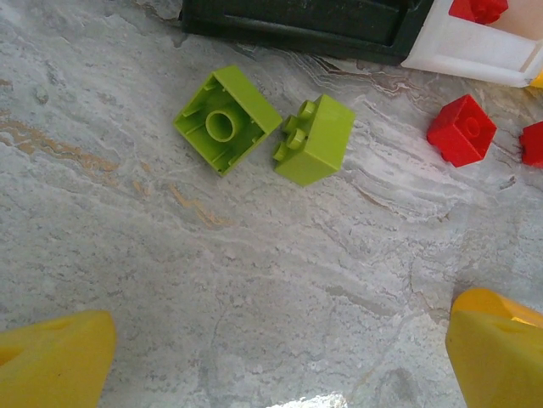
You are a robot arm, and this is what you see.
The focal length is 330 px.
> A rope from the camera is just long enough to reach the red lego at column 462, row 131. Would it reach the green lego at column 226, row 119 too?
yes
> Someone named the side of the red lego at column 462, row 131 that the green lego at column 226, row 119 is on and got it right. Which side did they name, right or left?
left
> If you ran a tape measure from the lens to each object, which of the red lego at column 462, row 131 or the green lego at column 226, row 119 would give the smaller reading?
the green lego
